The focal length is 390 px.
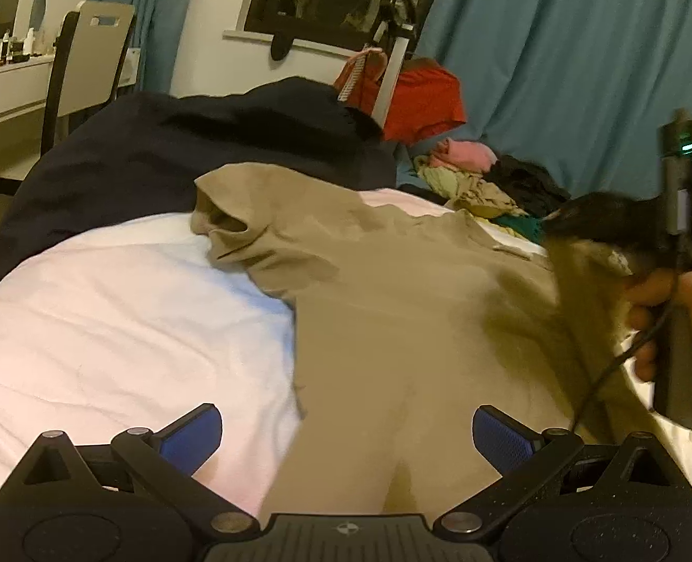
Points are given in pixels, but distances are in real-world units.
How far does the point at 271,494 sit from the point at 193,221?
0.836ft

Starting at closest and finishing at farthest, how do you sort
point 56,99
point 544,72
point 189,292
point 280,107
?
point 189,292
point 280,107
point 56,99
point 544,72

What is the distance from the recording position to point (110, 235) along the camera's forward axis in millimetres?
297

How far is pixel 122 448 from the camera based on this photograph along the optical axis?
0.256 ft

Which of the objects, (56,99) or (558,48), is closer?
(56,99)

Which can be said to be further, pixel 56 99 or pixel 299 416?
pixel 56 99

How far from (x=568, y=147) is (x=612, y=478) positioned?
1.678m

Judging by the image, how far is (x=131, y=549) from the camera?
0.044 metres

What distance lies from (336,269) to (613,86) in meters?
1.632

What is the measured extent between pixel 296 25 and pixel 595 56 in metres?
1.225

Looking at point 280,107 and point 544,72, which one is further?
point 544,72

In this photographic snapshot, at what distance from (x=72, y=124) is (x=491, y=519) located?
1725 millimetres

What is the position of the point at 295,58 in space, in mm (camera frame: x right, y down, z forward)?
(-199, -893, 1370)

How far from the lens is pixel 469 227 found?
0.506 m

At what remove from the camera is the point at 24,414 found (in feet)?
0.483

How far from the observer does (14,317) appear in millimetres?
198

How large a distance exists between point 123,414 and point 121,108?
0.308 metres

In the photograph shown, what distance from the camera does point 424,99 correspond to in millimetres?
1065

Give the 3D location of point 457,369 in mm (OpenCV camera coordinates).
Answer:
(83, 65, 278)

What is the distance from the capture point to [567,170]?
1.419 metres

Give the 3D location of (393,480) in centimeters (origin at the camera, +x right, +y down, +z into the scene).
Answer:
(2.6, 10.8, 19.3)

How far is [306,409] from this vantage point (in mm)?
217

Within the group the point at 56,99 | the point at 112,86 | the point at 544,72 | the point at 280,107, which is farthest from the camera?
the point at 544,72
